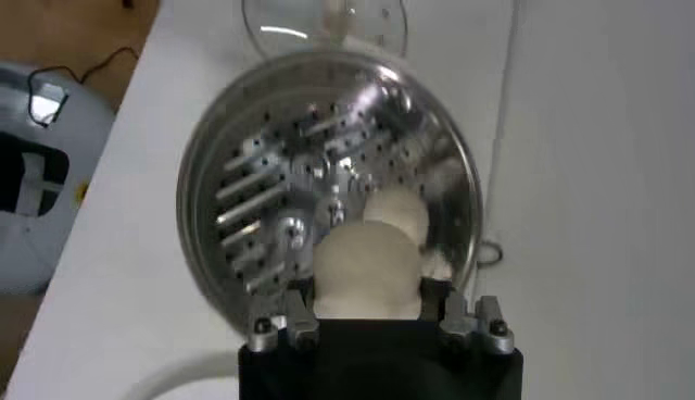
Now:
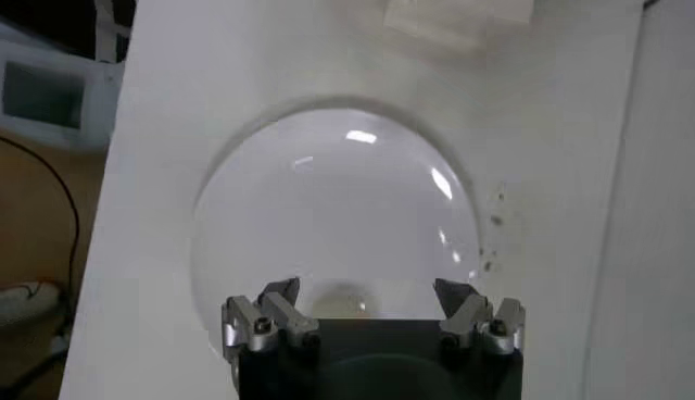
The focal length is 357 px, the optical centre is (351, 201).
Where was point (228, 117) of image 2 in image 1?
[123, 377]
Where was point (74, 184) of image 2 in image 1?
out of view
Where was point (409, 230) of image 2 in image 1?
out of view
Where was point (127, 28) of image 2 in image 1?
[55, 184]
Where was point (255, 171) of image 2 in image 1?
out of view
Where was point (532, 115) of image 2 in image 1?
hidden
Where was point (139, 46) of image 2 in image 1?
[46, 315]
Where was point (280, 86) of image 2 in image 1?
[175, 345]
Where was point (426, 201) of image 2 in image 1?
out of view
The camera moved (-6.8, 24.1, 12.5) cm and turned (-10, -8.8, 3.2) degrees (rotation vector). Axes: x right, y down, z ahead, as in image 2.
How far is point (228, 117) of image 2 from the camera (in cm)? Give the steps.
In image 1: (123, 377)
Lens distortion: small
Corrected for the turn = (123, 377) rotated by (10, 8.8, -3.2) degrees = (212, 304)
Disparity in y = 304 − 117 = 187 px
Pixels from centre = 304 − 201 = 103 px
Depth = (focal length × move down − pixels from centre × move ahead) / disparity = (357 × 24.1 − 103 × 12.5) / 187 = (8603.7 − 1287.5) / 187 = 7316.2 / 187 = 39.1 cm
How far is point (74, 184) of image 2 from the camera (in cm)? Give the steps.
In image 1: out of view, so can't triangulate
Depth by eye ≈ 95.5 cm
